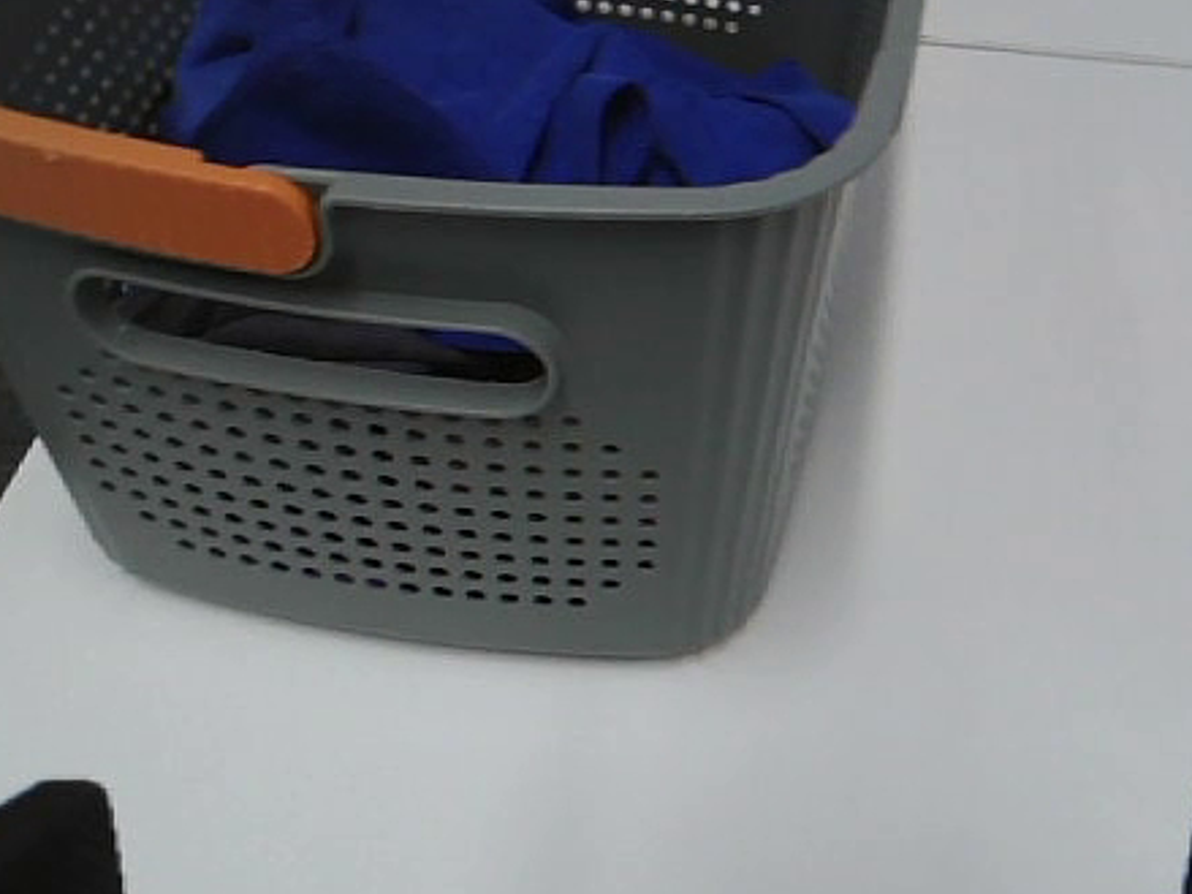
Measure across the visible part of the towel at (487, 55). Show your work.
Physical span ≈ 24.7 cm
Edges: (188, 35), (814, 78)
Span in pixels = √((814 - 188)² + (78 - 35)²) = 627 px
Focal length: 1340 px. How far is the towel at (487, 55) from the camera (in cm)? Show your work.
Distance = focal length · physical span / span in pixels = 1340 · 24.7 / 627 = 52.8 cm
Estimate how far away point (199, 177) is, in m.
0.28
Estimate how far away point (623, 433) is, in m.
0.34
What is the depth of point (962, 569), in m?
0.46
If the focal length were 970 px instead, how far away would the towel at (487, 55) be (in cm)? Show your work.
Distance = focal length · physical span / span in pixels = 970 · 24.7 / 627 = 38.2 cm
